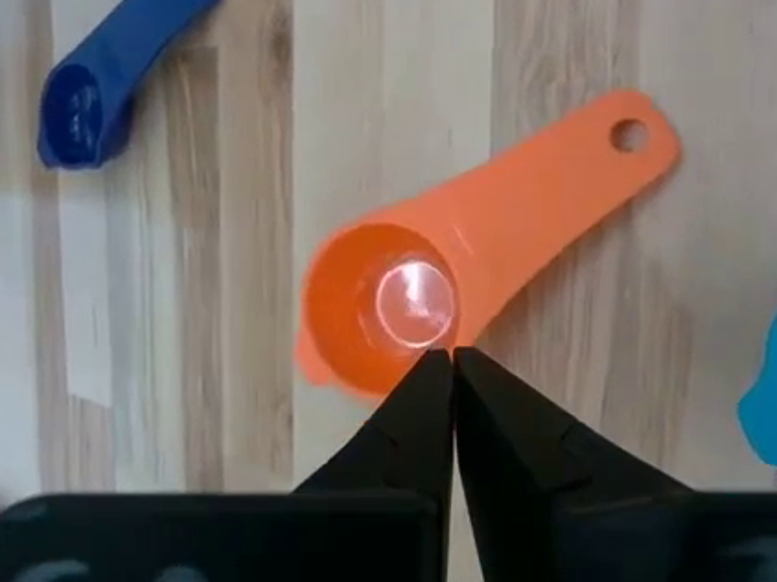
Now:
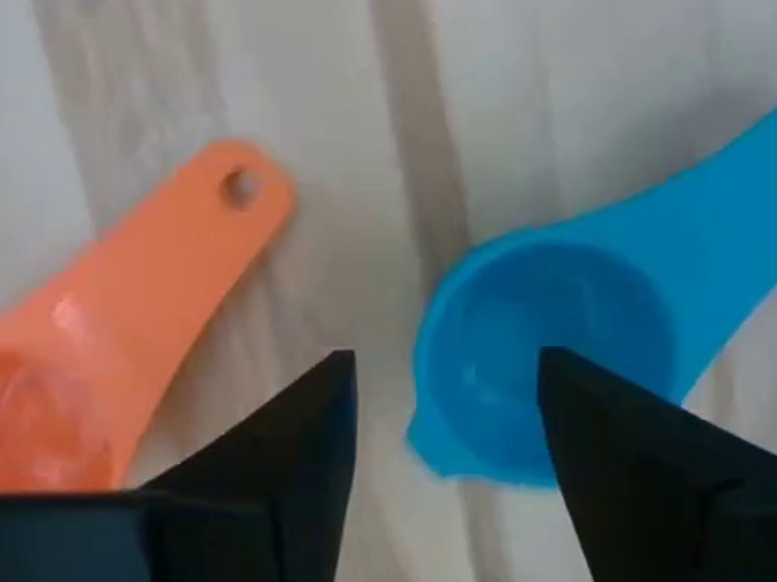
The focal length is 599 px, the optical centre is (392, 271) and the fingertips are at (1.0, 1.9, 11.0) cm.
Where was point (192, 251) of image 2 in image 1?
[571, 180]
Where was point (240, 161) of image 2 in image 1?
[635, 110]
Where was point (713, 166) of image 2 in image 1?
out of view
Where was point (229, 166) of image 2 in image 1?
[624, 113]
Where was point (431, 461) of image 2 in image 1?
[754, 443]
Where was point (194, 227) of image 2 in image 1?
[579, 159]
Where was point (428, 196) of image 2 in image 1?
out of view
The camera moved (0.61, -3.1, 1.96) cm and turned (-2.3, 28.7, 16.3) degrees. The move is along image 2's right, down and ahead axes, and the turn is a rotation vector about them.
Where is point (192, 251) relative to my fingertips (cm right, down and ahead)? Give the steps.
Same point in image 1: (571, 180)
Lens distortion: small
Without the rotation = (571, 180) rotated by (2.3, -28.7, -16.3) degrees = (232, 153)
Parallax in y = 153 - 251 = -98 px
Pixels from centre = 153 - 271 = -118 px
Depth = (focal length * move down - pixels from centre * move ahead) / parallax = (599 * (-3.1) - (-118) * 1.96) / (-98) = (-1856.9 - (-231.28)) / (-98) = -1625.62 / (-98) = 16.6 cm
Right of the camera = (x - centre x) * depth / focal length = (192 - 392) * 16.6 / 599 = -5.5 cm
Down from the camera = (y - centre y) * depth / focal length = (251 - 271) * 16.6 / 599 = -0.6 cm
Offset = (right, down, depth) - fingertips = (-5.5, -0.6, 16.6) - (1.0, 1.9, 11.0) = (-6.5, -2.5, 5.6) cm
Between the fingers? no
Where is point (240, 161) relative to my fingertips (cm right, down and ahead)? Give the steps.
Same point in image 1: (635, 110)
Lens distortion: small
Without the rotation = (635, 110) rotated by (2.3, -28.7, -16.3) degrees = (272, 75)
Parallax in y = 75 - 161 = -86 px
Pixels from centre = 75 - 271 = -196 px
Depth = (focal length * move down - pixels from centre * move ahead) / parallax = (599 * (-3.1) - (-196) * 1.96) / (-86) = (-1856.9 - (-384.16)) / (-86) = -1472.74 / (-86) = 17.1 cm
Right of the camera = (x - centre x) * depth / focal length = (240 - 392) * 17.1 / 599 = -4.3 cm
Down from the camera = (y - centre y) * depth / focal length = (161 - 271) * 17.1 / 599 = -3.1 cm
Offset = (right, down, depth) - fingertips = (-4.3, -3.1, 17.1) - (1.0, 1.9, 11.0) = (-5.3, -5.0, 6.1) cm
Between the fingers? no
